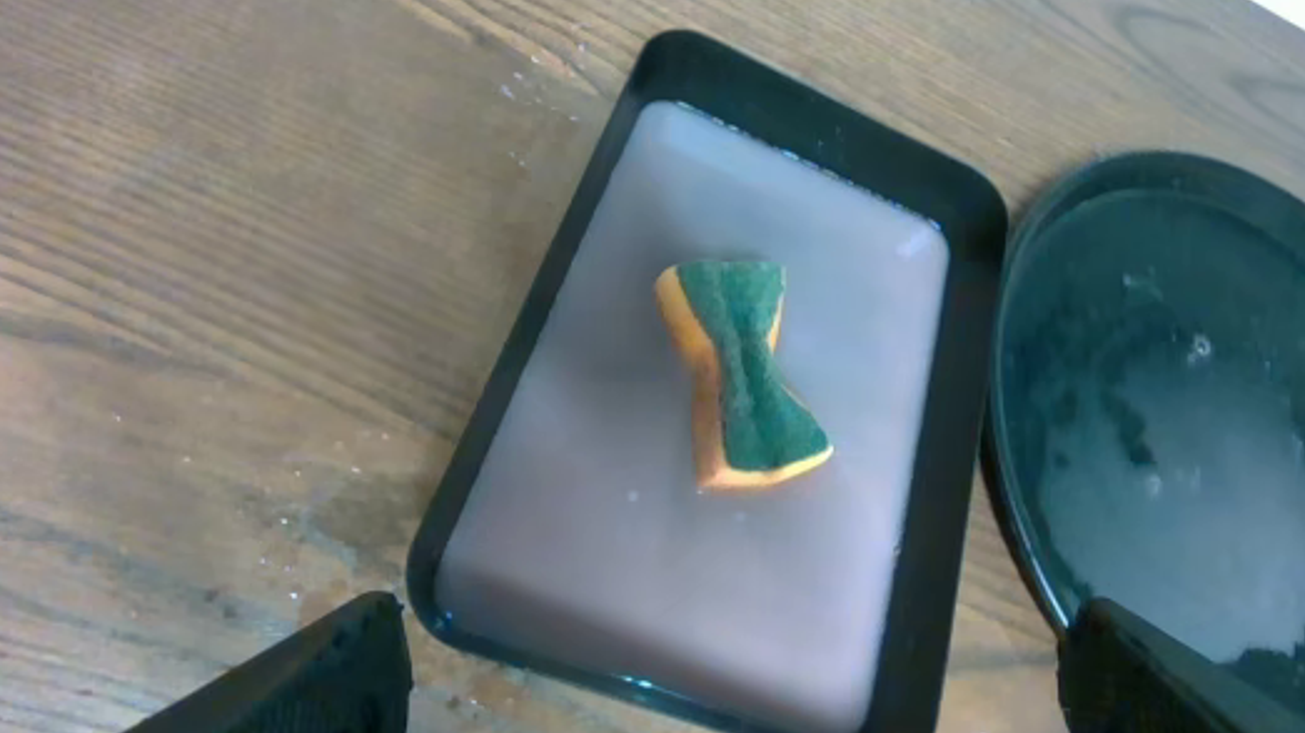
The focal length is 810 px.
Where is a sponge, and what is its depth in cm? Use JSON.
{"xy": [762, 442], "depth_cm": 30.6}
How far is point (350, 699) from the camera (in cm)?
8.2
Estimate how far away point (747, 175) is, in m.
0.38
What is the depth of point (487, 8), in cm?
37.2
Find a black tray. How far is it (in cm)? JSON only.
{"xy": [694, 73], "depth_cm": 36.8}
